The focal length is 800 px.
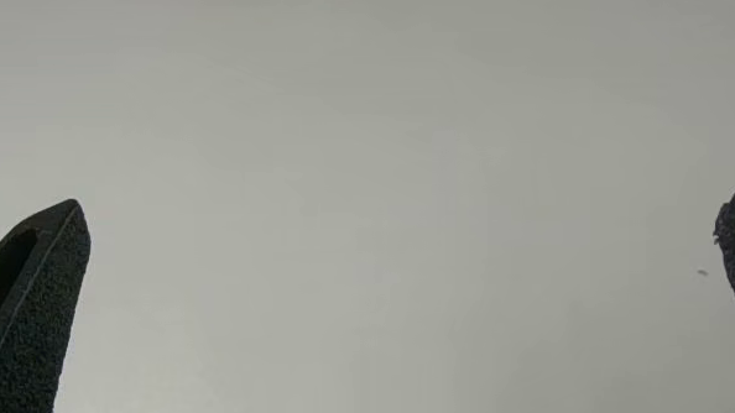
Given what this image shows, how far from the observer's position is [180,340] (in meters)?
0.302

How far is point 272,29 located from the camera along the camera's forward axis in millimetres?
435

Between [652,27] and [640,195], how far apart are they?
0.122 m

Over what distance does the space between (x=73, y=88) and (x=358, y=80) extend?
14.6 cm

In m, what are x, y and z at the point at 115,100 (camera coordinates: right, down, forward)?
(-0.126, -0.053, 0.399)

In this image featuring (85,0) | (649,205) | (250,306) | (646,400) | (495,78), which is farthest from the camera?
(85,0)

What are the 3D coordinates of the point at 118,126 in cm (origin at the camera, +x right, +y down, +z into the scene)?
(-12.1, -3.8, 38.6)

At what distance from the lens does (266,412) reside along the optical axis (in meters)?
0.281

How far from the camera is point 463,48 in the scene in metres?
0.417

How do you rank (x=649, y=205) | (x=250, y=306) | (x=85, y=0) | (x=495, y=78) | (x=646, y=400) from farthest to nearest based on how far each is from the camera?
(x=85, y=0) → (x=495, y=78) → (x=649, y=205) → (x=250, y=306) → (x=646, y=400)

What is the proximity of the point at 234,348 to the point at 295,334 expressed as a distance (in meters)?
0.023

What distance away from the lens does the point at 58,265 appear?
10.8cm

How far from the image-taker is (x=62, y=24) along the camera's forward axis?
445 mm

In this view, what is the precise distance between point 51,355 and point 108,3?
1.287 feet

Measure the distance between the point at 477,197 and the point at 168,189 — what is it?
0.137m

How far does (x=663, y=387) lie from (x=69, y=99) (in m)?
0.305

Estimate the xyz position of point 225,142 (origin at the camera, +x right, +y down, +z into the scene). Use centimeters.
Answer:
(-6.7, -3.0, 37.6)

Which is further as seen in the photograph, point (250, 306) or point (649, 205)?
point (649, 205)

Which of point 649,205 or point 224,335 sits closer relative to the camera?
point 224,335

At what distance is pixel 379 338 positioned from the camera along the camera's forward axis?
30.0cm

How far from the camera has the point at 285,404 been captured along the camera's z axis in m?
0.282

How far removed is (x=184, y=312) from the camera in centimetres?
31.1
